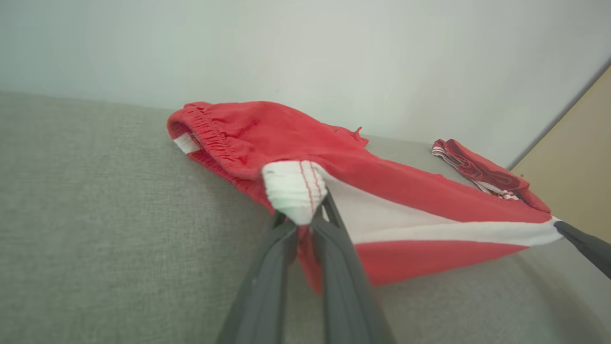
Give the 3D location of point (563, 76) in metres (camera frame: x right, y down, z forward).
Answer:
(0.947, -0.352, 0.857)

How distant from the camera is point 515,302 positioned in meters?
0.22

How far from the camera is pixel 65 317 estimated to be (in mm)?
97

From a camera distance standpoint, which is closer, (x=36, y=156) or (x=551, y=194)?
(x=36, y=156)

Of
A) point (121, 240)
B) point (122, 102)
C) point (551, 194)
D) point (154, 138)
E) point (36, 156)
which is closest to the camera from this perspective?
point (121, 240)

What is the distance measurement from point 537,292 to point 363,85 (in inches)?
18.80

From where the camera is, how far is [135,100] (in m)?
0.40

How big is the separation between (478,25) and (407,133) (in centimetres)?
30.5

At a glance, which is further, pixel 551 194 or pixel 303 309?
pixel 551 194

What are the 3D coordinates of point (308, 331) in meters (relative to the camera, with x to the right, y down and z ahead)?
(0.002, 0.090, 0.131)

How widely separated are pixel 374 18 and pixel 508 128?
81.1 centimetres

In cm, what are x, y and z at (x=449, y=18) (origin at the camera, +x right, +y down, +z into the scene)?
(32.2, -34.3, 54.3)

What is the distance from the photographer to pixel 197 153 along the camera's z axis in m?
0.21

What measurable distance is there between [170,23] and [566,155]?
1.52 m

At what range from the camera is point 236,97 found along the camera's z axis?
471mm

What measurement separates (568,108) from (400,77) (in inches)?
40.37

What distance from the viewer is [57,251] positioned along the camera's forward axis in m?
0.12

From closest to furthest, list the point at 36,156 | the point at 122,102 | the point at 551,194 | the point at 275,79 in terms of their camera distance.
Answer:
1. the point at 36,156
2. the point at 122,102
3. the point at 275,79
4. the point at 551,194

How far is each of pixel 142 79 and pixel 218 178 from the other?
12.35 inches

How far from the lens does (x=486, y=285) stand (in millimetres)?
223

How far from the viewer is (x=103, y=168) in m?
0.17

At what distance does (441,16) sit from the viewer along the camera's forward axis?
1.744 ft

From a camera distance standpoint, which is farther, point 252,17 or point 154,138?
point 252,17
